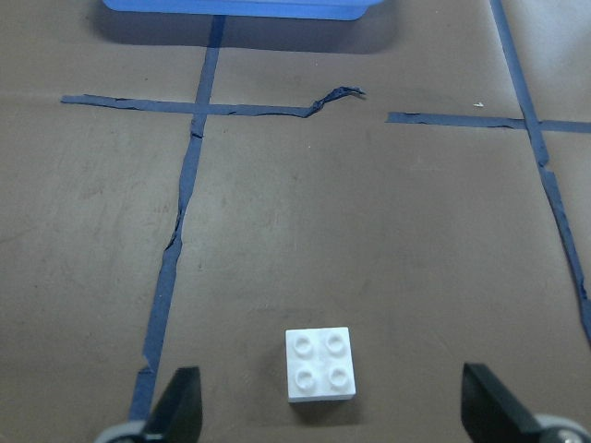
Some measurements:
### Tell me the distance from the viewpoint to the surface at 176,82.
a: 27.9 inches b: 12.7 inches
b

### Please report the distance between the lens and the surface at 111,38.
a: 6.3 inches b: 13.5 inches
b

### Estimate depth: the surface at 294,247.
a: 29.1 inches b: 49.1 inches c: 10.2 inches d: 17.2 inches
c

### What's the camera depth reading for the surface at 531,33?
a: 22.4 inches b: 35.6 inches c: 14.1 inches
c

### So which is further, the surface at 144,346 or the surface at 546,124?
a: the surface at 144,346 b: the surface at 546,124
b

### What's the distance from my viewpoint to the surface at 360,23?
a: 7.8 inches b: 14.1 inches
b

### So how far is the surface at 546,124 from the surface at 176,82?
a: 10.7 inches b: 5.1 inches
a

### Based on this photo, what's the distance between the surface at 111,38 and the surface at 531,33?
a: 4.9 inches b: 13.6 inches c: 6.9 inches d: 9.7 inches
b

